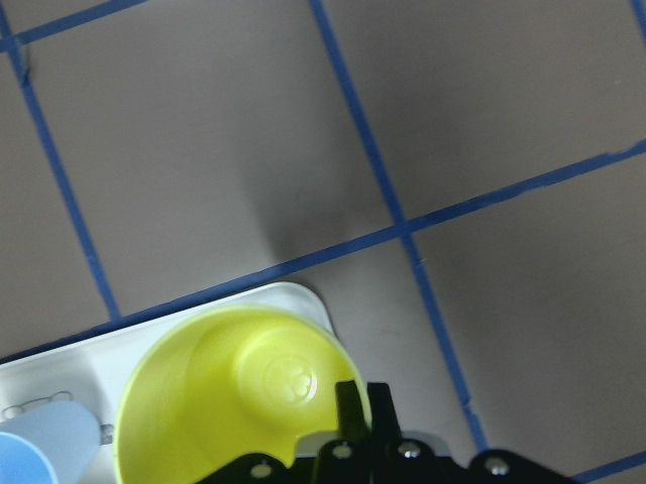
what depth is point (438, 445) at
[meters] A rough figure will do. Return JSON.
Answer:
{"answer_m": 0.12}
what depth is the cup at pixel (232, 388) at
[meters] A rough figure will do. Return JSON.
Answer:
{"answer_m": 0.21}
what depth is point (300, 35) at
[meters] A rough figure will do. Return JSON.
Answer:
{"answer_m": 0.36}
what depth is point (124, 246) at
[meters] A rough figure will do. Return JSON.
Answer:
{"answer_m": 0.37}
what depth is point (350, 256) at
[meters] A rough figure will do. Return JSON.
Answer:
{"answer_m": 0.37}
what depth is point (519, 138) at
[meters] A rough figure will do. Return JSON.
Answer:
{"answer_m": 0.37}
